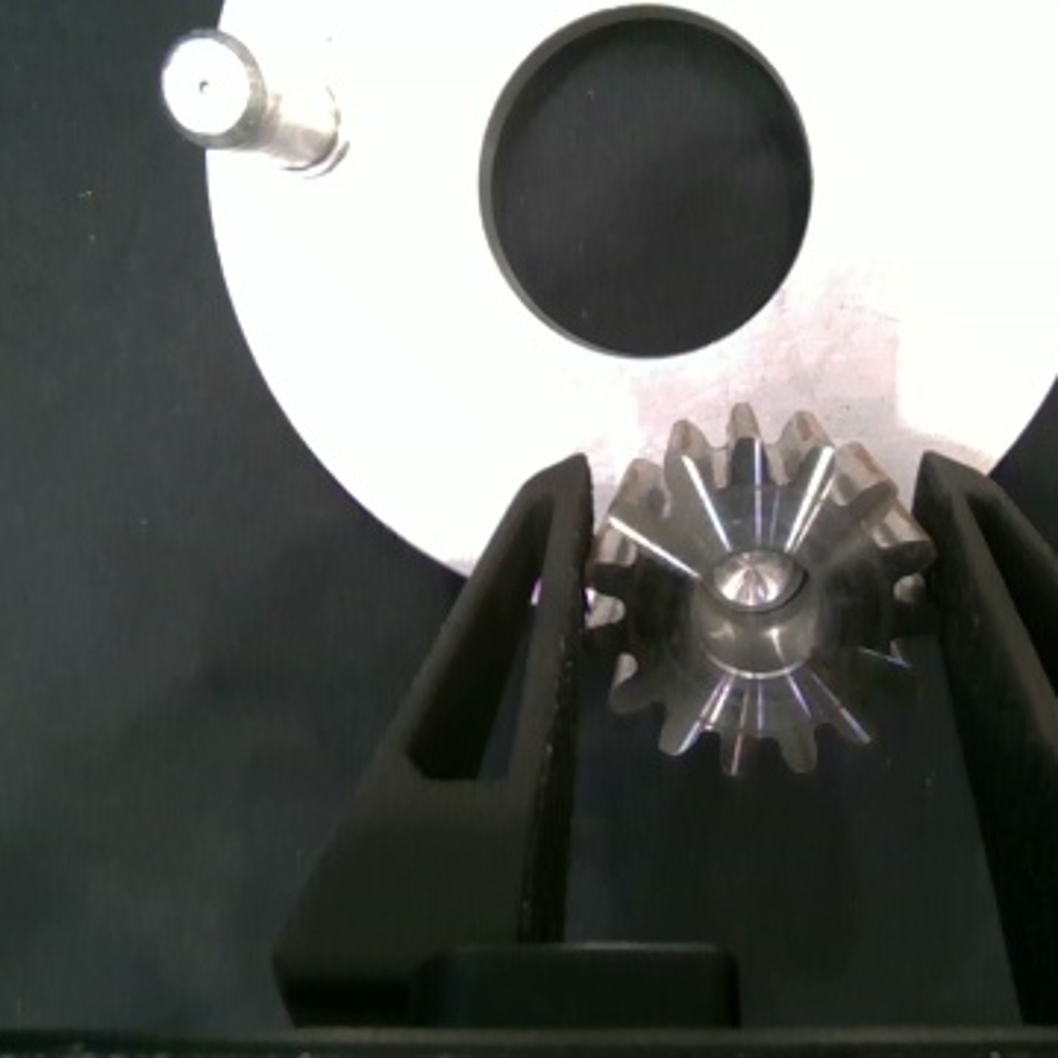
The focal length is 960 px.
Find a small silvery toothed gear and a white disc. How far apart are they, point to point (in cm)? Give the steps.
Small silvery toothed gear: at (762, 556), depth ≈ 10.8 cm
White disc: at (906, 339), depth ≈ 14.1 cm
Difference in the image plane ≈ 4.0 cm
Depth difference = 14.1 − 10.8 = 3.3 cm
Distance = √(difference in the image plane² + depth difference²) = √(4.0² + 3.3²) = 5.2 cm
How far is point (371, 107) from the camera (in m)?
0.140
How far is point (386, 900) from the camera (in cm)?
6.8
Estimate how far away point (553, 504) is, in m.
0.115
